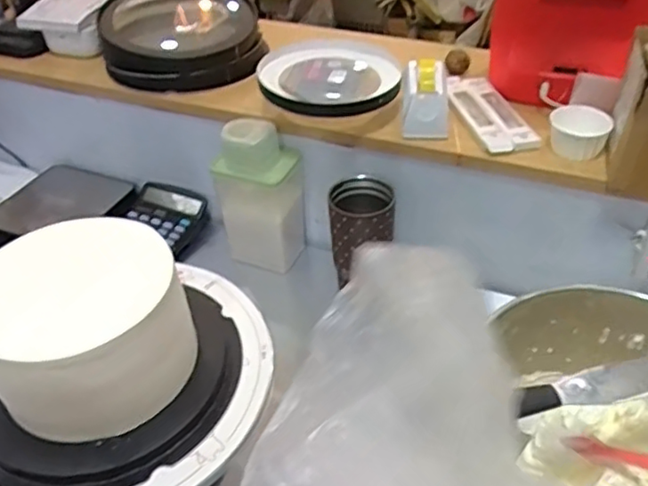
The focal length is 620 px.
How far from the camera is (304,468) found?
0.204 metres

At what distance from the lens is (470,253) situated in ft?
2.473

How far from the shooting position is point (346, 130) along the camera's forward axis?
77.2cm

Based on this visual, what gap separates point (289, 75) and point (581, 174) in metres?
0.376

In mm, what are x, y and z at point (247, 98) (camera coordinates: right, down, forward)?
(-105, -201, 865)

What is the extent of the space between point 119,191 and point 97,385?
1.800 ft

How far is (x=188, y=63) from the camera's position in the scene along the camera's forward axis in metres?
0.833

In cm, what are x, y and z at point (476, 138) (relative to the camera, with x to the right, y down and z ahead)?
(18.0, -12.3, 72.6)

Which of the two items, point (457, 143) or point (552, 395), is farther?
point (457, 143)

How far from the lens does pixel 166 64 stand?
2.763 ft

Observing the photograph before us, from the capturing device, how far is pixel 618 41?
2.467 feet

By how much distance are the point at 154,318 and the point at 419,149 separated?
405 mm

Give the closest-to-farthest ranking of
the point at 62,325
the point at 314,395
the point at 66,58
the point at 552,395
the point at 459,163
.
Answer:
1. the point at 314,395
2. the point at 552,395
3. the point at 62,325
4. the point at 459,163
5. the point at 66,58

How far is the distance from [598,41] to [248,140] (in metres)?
0.449

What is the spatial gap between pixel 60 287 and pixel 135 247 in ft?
0.229

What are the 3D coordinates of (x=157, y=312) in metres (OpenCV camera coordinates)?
(-0.125, 0.053, 0.472)

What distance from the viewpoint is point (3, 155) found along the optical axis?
40.96 inches

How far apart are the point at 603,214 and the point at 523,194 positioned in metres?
0.091

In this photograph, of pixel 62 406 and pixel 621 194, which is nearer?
pixel 62 406

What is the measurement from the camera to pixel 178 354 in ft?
1.697

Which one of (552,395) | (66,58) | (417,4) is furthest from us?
(417,4)

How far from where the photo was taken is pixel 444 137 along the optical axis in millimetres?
737

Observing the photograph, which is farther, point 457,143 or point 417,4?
point 417,4
